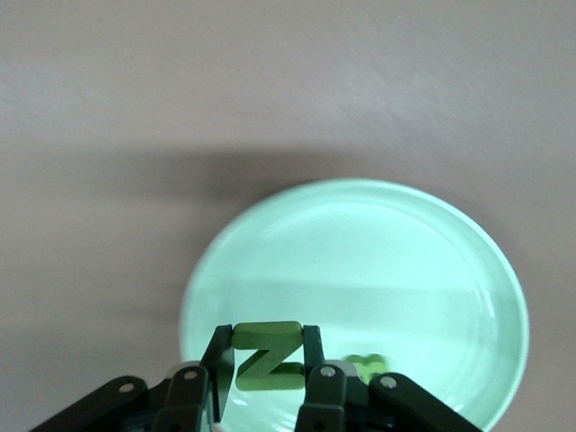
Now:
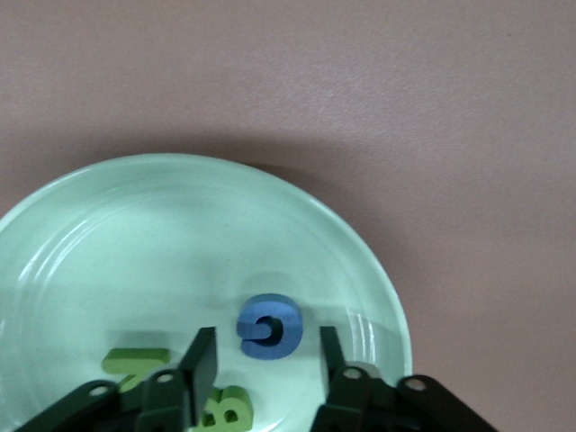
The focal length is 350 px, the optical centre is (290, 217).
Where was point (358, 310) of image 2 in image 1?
[475, 286]
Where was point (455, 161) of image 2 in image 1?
[549, 164]
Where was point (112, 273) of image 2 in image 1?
[281, 269]
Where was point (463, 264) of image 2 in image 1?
[559, 245]
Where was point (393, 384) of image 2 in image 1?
on the gripper
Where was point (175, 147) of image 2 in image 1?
[327, 171]
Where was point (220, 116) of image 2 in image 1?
[361, 145]
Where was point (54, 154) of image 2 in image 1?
[238, 183]
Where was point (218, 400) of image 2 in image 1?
[364, 365]
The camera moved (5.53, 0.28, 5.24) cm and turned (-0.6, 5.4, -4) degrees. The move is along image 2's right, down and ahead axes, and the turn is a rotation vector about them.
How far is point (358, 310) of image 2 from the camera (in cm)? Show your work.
Match in image 1: (475, 286)
Lens distortion: small
Corrected for the turn = (475, 286) rotated by (0.6, -5.4, 4) degrees = (430, 290)
Shift in x = 430 − 358 = 72 px
Pixels from centre = 430 − 290 = 140 px
Depth = (focal length × move right − pixels from centre × move ahead) / shift = (350 × 5.53 − 140 × 5.24) / 72 = (1935.5 − 733.6) / 72 = 1201.9 / 72 = 16.7 cm
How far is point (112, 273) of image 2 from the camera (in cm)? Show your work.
Match in image 1: (281, 269)
Lens distortion: small
Corrected for the turn = (281, 269) rotated by (0.6, -5.4, 4) degrees = (244, 264)
Shift in x = 244 − 112 = 132 px
Pixels from centre = 244 − 290 = -46 px
Depth = (focal length × move right − pixels from centre × move ahead) / shift = (350 × 5.53 − (-46) × 5.24) / 132 = (1935.5 − (-241.04)) / 132 = 2176.54 / 132 = 16.5 cm
